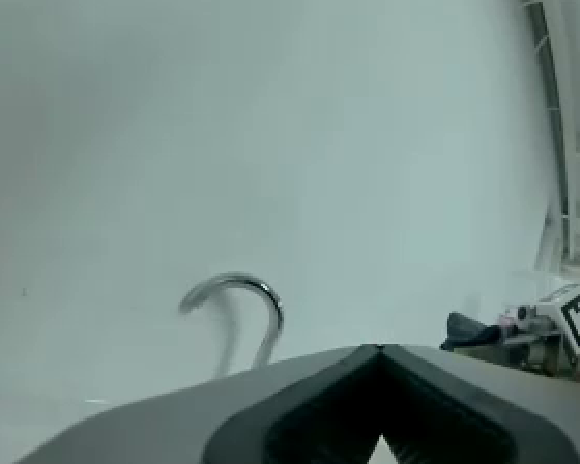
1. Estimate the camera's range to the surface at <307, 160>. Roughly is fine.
57 centimetres
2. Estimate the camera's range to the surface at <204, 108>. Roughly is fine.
44 centimetres
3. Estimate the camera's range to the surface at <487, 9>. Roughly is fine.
92 centimetres
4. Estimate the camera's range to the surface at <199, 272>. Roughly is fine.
50 centimetres
